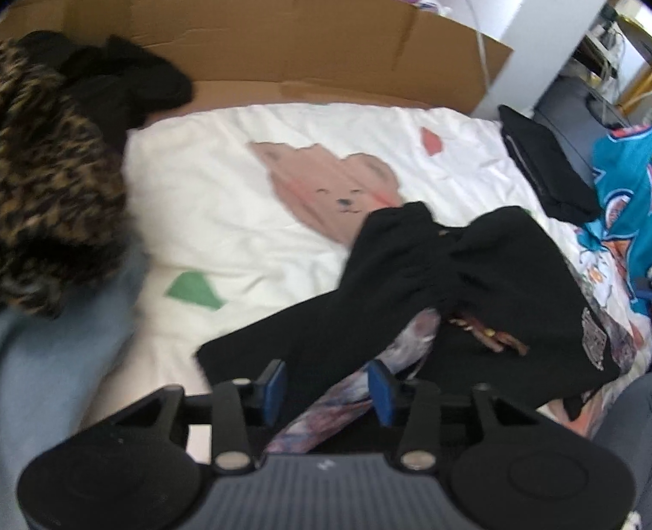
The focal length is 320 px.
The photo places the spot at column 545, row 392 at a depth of 26.1 cm.
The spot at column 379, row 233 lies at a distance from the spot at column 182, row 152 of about 26.5 cm.
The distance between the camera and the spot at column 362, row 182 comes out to 40.4 cm.
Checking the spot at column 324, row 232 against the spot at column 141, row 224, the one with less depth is the spot at column 141, row 224.
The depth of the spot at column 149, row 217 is 29.7 cm.
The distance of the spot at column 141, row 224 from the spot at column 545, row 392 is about 47.1 cm.
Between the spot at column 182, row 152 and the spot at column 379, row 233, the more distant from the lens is the spot at column 182, row 152.
